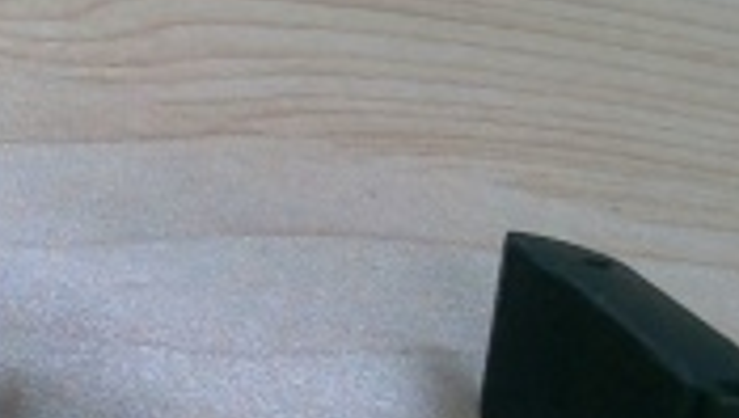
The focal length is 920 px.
**Camera-to-spot at (x=475, y=175) range? No need to be exact.**
0.13 meters

**distance the spot at (x=487, y=141) and the spot at (x=217, y=301)
No need to be exact.**
0.05 meters

**Give an estimate of the distance between the spot at (x=263, y=382) and the spot at (x=728, y=390). No need to be exact.**
0.05 meters

**Which sits closer to the camera, the spot at (x=728, y=390) or the spot at (x=263, y=382), in this frame?**
the spot at (x=728, y=390)

**How far is the spot at (x=728, y=348) from where the picture was taken? No need to be exact.**
0.08 meters

**Is the spot at (x=217, y=301) nearer the camera than the spot at (x=681, y=95) is? Write 1 for yes and 0 for no.**
1

**How far is the spot at (x=487, y=141) from me, looking through this camera? No need to be exact.**
0.13 meters

